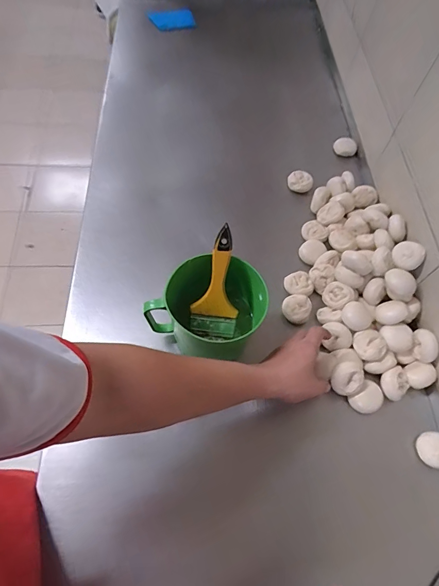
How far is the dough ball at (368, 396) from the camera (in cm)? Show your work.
Edges: (378, 385), (354, 410)
Real size: about 5.5 cm
Apparent size = sqrt((378 - 354)^2 + (410 - 385)^2) = 35 px
Focal length: about 360 px
Distance = focal length * real size / apparent size = 360 * 5.5 / 35 = 56.6 cm
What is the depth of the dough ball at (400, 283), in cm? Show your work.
Edges: (400, 269), (400, 301)
Real size: about 5.5 cm
Apparent size = 301 - 269 = 32 px
Distance = focal length * real size / apparent size = 360 * 5.5 / 32 = 61.9 cm
